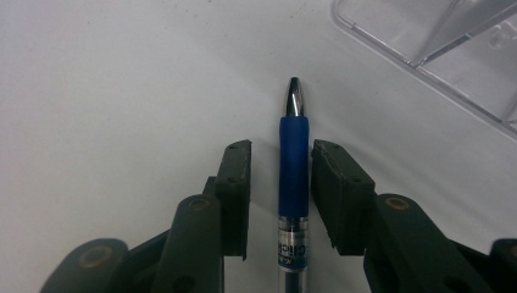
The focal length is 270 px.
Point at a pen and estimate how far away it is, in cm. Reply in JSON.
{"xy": [293, 191], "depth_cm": 9.2}
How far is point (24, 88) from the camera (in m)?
0.118
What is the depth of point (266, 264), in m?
0.113
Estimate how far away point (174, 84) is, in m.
0.115
